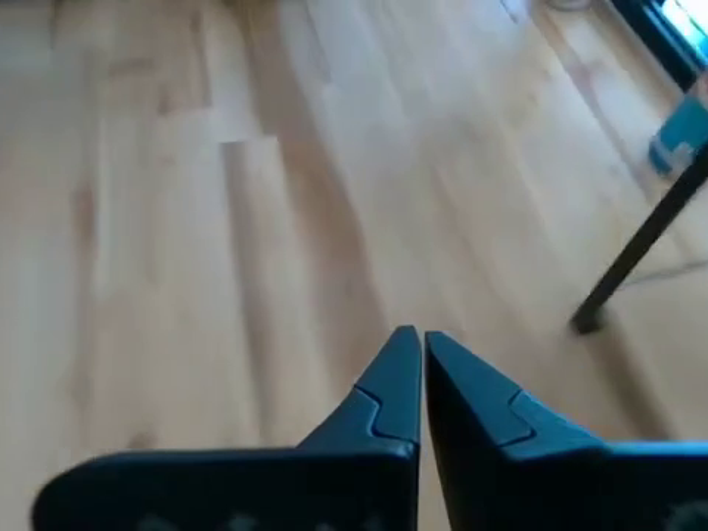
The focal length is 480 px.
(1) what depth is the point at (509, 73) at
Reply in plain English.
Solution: The camera sees the point at (509, 73) at a depth of 42.0 centimetres.
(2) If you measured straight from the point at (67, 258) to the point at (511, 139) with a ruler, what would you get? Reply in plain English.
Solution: The actual distance between the point at (67, 258) and the point at (511, 139) is close to 33.6 centimetres.
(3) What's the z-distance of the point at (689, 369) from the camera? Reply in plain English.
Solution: The point at (689, 369) sits 24.3 centimetres from the camera.
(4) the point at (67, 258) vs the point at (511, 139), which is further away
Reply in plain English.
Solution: Of the point at (67, 258) and the point at (511, 139), the one farther from the camera is the point at (511, 139).
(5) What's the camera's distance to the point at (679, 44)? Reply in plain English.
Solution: Along the camera's viewing axis, the point at (679, 44) is 42.0 centimetres out.
